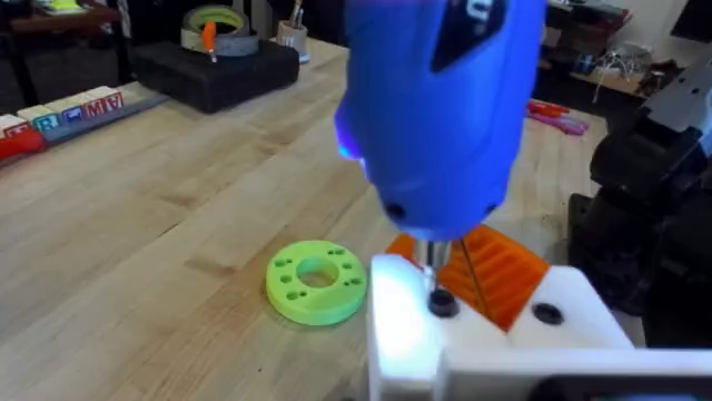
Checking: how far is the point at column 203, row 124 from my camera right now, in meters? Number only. 0.589
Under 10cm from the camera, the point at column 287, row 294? Nope.
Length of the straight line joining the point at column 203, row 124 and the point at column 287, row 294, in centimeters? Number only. 35.7
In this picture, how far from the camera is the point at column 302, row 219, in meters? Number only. 0.445
